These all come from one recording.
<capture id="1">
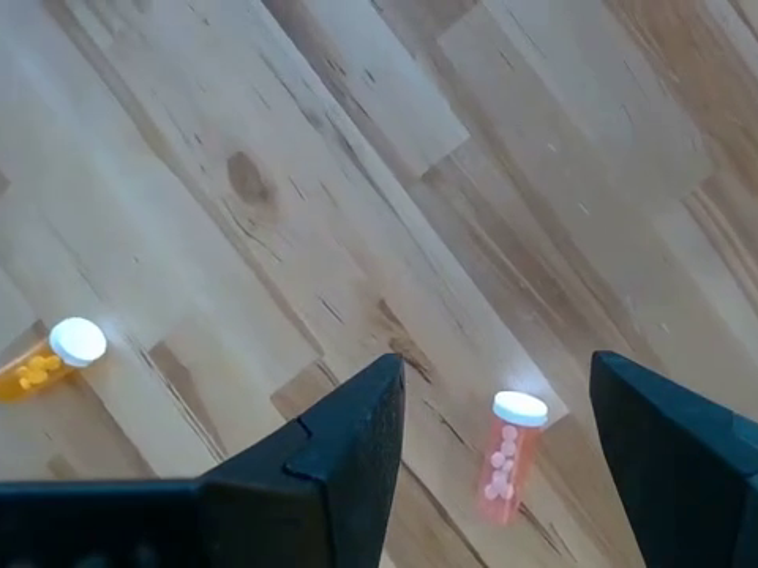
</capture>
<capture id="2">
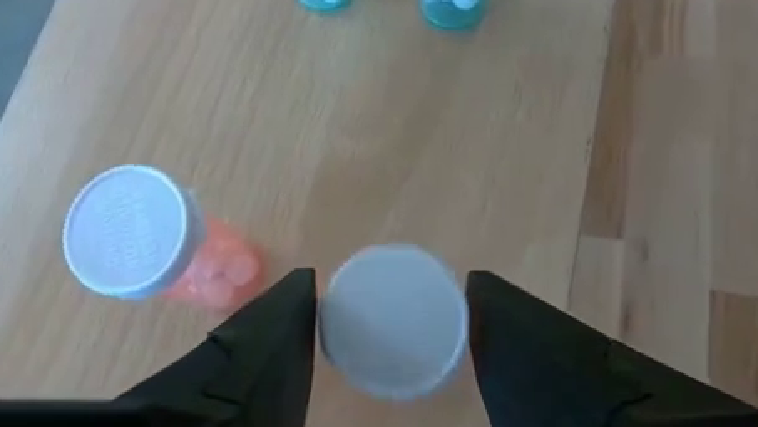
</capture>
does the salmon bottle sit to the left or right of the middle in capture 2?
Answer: Left.
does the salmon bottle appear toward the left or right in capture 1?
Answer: Right.
